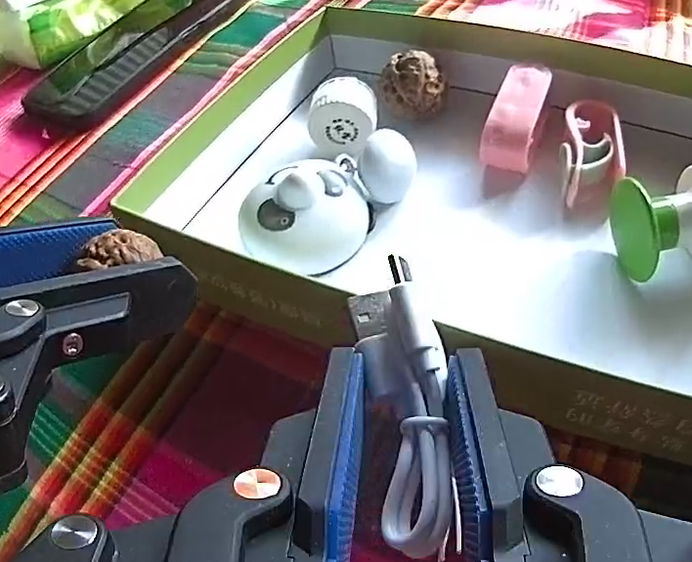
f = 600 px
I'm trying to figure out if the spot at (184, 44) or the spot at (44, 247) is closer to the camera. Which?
The spot at (44, 247)

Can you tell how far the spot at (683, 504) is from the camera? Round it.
About 13 centimeters

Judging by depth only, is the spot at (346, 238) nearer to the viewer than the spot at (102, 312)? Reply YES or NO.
NO

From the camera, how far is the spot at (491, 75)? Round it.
About 24 centimeters

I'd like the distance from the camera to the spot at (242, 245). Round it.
About 22 centimeters

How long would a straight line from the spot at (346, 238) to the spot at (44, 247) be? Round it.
About 10 centimeters

